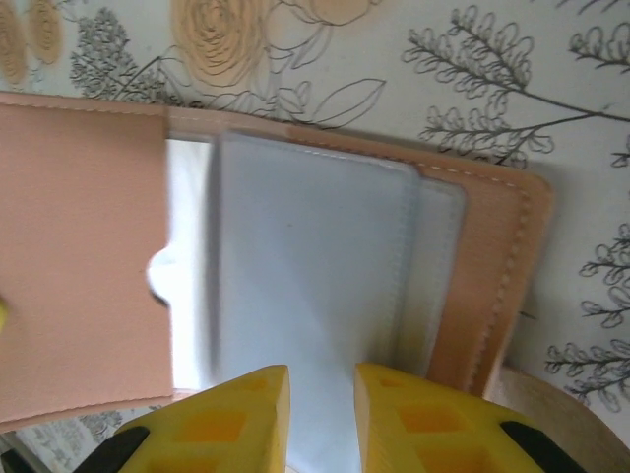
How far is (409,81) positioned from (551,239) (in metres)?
0.043

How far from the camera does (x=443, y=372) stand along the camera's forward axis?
0.281ft

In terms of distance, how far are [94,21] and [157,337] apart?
0.116 m

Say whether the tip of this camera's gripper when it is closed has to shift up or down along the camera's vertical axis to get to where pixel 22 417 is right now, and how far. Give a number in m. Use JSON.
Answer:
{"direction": "down", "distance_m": 0.022}

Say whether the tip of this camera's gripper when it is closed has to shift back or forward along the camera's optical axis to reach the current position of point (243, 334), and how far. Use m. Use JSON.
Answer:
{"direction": "forward", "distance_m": 0.019}

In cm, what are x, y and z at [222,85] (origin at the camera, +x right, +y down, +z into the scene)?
(-2.8, -4.4, 11.1)

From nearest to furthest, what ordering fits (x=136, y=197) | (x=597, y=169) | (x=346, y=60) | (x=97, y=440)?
1. (x=597, y=169)
2. (x=346, y=60)
3. (x=136, y=197)
4. (x=97, y=440)

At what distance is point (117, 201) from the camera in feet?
0.359

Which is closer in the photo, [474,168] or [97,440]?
[474,168]

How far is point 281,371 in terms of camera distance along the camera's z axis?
3.34 inches

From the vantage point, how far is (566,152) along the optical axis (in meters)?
0.069

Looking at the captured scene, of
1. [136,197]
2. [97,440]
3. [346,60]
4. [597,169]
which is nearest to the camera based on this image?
[597,169]

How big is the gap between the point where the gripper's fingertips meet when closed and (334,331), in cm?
1.2

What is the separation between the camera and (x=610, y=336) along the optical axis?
0.234 ft

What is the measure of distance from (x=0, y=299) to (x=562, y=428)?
0.145 metres

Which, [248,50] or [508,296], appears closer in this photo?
[508,296]

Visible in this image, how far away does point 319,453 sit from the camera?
10.7 cm

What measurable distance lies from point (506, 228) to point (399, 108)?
34 mm

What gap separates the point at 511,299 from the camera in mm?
76

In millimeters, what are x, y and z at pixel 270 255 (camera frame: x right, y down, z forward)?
(-13, 5, 101)

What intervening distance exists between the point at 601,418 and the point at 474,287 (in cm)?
3.6

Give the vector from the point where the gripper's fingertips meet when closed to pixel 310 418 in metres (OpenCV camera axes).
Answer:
(-0.003, 0.015, 0.013)

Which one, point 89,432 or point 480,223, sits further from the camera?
point 89,432

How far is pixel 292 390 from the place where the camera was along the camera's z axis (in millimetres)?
107

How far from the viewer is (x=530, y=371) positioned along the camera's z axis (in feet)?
0.266

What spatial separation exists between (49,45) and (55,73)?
0.011 meters

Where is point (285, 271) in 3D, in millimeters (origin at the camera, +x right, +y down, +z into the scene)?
(-8, 9, 100)
